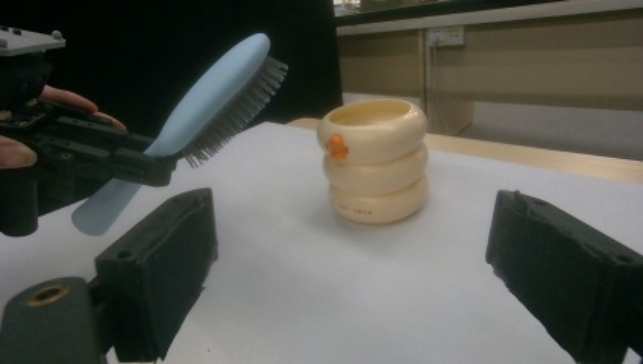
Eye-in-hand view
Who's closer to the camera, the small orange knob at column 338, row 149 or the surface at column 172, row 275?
The surface at column 172, row 275, it seems.
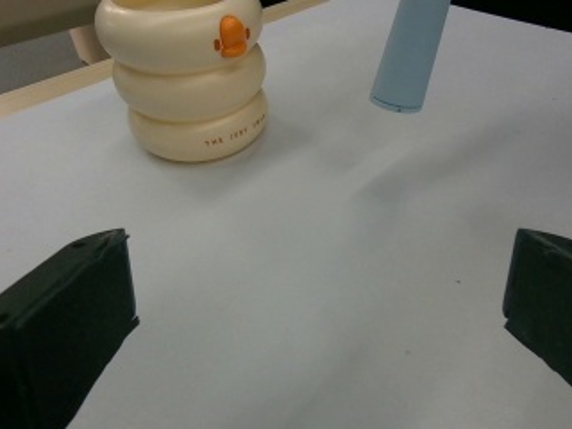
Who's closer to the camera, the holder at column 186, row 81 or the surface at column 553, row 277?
The surface at column 553, row 277, it seems.
